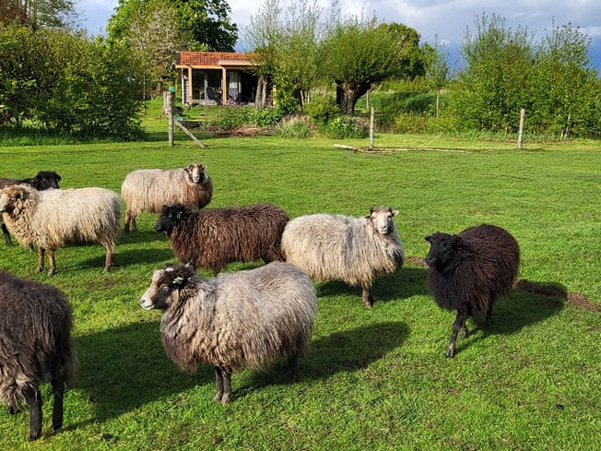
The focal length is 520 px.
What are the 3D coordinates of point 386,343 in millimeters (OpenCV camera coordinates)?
(839, 1151, 5140)

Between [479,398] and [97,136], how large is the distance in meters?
21.9

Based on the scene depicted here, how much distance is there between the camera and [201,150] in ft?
66.4

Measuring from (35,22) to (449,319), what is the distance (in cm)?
3647

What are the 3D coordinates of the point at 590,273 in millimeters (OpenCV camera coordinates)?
(3763, 623, 6912)

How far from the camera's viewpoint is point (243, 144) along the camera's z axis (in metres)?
22.9

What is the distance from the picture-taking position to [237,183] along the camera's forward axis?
13.5 metres

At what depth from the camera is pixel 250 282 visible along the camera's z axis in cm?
430

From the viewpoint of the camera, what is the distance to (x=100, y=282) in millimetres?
6647

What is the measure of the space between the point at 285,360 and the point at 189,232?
242 cm

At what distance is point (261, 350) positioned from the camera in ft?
13.2

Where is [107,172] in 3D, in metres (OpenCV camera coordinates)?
(-5.36, -1.46, 14.42)

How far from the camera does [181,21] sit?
50407 millimetres

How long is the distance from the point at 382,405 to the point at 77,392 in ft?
8.03

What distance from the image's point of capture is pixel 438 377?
178 inches

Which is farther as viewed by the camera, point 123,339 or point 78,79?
point 78,79

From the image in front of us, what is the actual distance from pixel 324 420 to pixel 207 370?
1.24m

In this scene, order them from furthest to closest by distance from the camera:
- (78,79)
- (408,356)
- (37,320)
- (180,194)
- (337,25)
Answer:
1. (337,25)
2. (78,79)
3. (180,194)
4. (408,356)
5. (37,320)

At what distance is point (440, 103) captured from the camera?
38336 millimetres

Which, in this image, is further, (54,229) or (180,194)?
(180,194)

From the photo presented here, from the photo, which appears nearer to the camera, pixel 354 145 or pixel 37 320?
pixel 37 320

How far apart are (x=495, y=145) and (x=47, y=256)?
69.4ft

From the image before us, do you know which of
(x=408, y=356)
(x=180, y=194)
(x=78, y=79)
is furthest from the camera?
(x=78, y=79)
